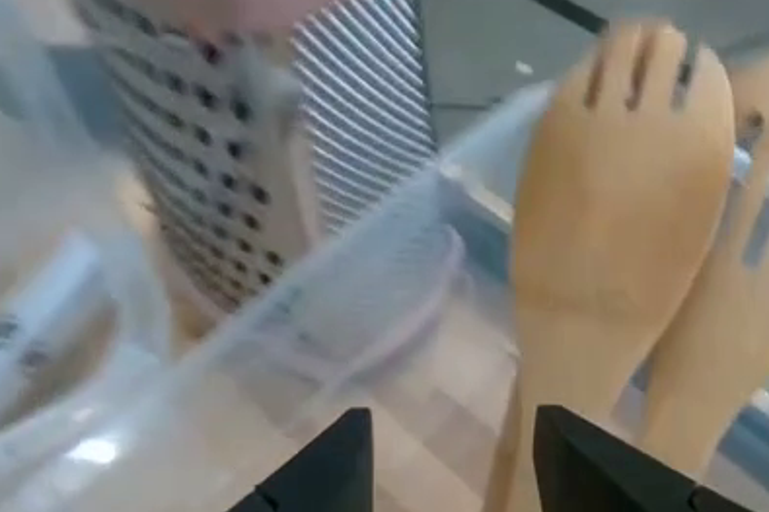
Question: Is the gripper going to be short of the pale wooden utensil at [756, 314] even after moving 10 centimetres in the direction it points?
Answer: Nope.

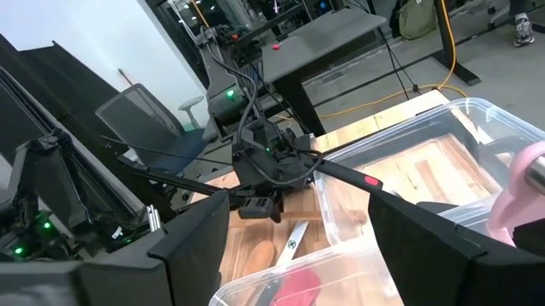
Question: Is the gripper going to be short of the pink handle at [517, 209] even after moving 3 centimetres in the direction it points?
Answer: Yep.

